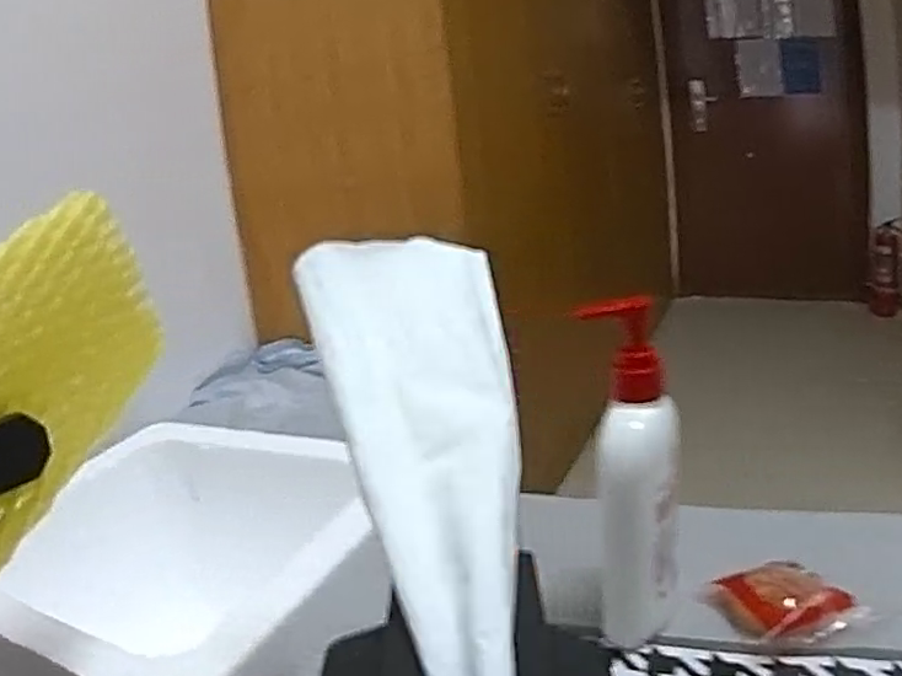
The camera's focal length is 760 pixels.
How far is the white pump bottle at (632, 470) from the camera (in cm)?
41.2
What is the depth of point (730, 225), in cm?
365.7
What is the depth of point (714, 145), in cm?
354.7
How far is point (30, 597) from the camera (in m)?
0.296
